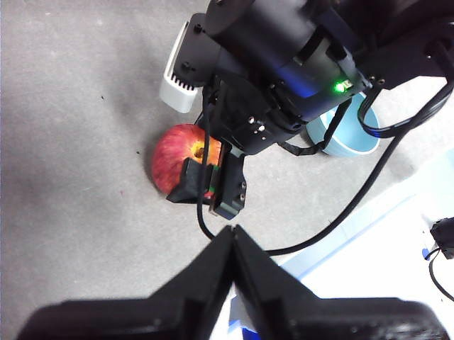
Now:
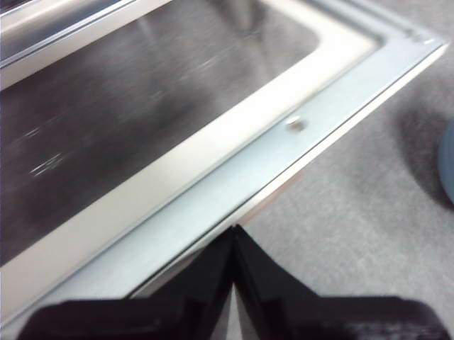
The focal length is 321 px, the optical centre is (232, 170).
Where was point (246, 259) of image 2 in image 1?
on the gripper
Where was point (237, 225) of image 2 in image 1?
on the gripper
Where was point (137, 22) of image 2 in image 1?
out of view
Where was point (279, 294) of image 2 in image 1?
on the gripper
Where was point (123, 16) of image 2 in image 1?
out of view
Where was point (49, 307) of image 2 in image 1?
on the gripper
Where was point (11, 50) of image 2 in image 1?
out of view
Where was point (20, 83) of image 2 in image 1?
out of view
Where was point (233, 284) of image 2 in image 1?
on the gripper
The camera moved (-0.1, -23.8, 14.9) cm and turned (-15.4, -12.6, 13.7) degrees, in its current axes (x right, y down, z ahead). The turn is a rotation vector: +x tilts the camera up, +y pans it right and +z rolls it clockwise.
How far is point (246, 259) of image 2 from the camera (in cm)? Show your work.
In image 1: it moves with the camera, so can't triangulate
Estimated depth ≈ 9.8 cm
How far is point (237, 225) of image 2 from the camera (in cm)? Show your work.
In image 1: it moves with the camera, so can't triangulate
Estimated depth ≈ 12.7 cm
